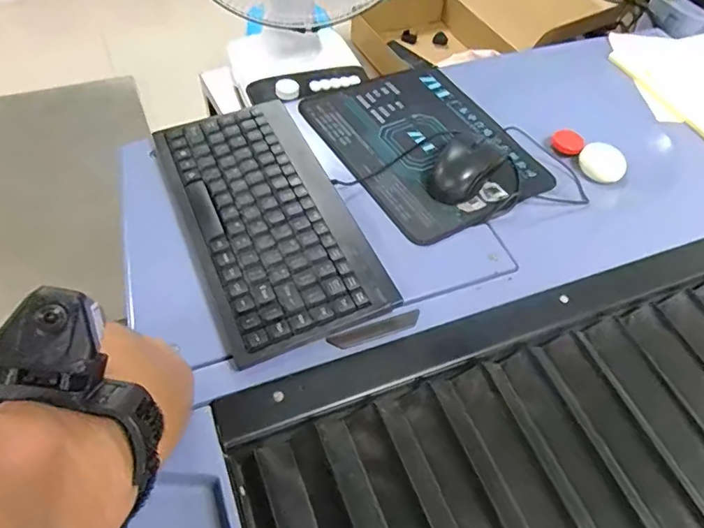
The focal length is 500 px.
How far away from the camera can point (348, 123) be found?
1.976 feet

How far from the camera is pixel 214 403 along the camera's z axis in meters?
0.39

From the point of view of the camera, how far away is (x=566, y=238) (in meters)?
0.52

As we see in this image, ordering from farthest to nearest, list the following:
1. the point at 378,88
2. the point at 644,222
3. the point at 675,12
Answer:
the point at 675,12 > the point at 378,88 > the point at 644,222

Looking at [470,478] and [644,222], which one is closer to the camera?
[470,478]

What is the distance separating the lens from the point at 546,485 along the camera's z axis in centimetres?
39.3

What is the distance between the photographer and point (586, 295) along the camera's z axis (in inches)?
19.06

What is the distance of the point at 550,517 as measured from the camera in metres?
0.38

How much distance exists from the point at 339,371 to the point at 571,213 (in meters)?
0.31

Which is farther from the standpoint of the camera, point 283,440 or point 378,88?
point 378,88

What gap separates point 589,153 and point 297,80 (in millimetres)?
598

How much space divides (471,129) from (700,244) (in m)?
0.28

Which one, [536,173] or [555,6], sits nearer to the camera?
[536,173]

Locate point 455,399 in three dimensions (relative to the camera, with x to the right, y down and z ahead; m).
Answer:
(0.086, 0.112, 0.417)

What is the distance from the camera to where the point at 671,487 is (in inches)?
15.57

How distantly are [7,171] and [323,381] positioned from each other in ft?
2.96

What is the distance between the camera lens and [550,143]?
2.147 feet

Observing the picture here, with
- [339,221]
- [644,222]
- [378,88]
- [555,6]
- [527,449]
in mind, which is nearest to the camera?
[527,449]

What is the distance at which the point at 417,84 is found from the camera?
66.7 cm

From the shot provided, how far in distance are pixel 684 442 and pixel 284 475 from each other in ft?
1.08

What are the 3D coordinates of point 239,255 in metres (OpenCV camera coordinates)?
(-0.100, -0.008, 0.445)

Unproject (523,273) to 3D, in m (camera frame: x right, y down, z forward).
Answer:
(0.167, 0.009, 0.491)

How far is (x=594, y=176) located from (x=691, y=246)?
0.455 feet
